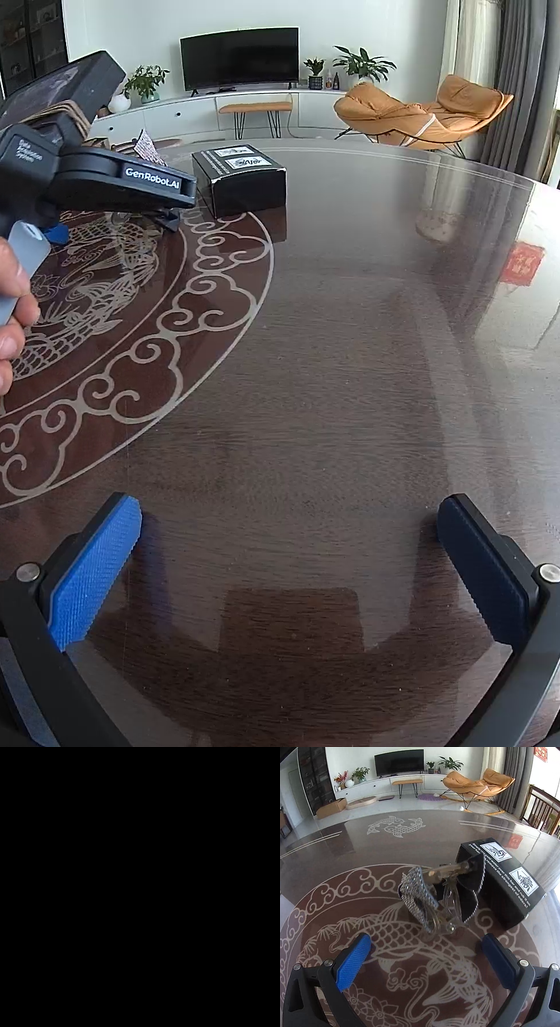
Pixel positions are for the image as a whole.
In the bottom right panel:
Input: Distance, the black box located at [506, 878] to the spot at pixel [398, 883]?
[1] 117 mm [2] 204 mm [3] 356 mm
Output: 1
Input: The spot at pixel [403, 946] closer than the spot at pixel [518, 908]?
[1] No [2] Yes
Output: 1
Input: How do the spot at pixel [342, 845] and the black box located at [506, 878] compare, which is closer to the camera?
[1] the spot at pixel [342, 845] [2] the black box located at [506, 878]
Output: 2
